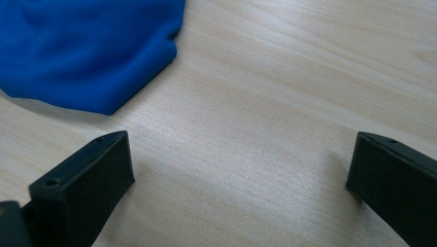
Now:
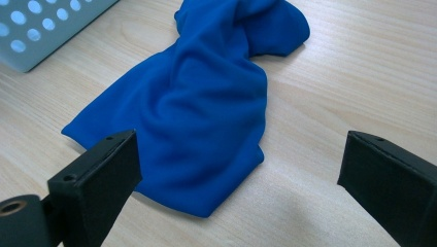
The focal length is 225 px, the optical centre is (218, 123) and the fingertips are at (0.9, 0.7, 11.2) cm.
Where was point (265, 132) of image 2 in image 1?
[182, 30]
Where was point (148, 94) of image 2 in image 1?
out of view
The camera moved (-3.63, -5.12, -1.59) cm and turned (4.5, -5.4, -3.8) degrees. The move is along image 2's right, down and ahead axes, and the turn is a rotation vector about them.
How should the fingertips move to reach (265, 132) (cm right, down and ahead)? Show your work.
Match in image 1: (182, 30)
Lens distortion: small
Without the rotation = (182, 30) rotated by (-4.5, 5.4, 3.8) degrees = (210, 49)
Disparity in y = 49 - 132 = -83 px
Pixels from centre = 49 - 123 = -74 px
Depth = (focal length · move down - pixels from centre · move ahead) / disparity = (225 · (-5.12) - (-74) · (-1.59)) / (-83) = (-1152 - 117.66) / (-83) = -1269.66 / (-83) = 15.3 cm
Right of the camera = (x - centre x) · depth / focal length = (265 - 218) · 15.3 / 225 = 3.2 cm
Down from the camera = (y - centre y) · depth / focal length = (132 - 123) · 15.3 / 225 = 0.6 cm
Offset = (right, down, depth) - fingertips = (3.2, 0.6, 15.3) - (0.9, 0.7, 11.2) = (2.3, -0.1, 4.1) cm
Would closing now pinch that exact spot? no
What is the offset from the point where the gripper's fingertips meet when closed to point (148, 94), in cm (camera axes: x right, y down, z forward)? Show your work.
Match in image 1: out of view, so can't triangulate
Estimated depth ≈ 14.7 cm
Right of the camera = (x - centre x) · depth / focal length = (148 - 218) · 14.7 / 225 = -4.6 cm
Down from the camera = (y - centre y) · depth / focal length = (94 - 123) · 14.7 / 225 = -1.9 cm
Offset = (right, down, depth) - fingertips = (-4.6, -1.9, 14.7) - (0.9, 0.7, 11.2) = (-5.5, -2.6, 3.5) cm
Would closing now pinch that exact spot? no
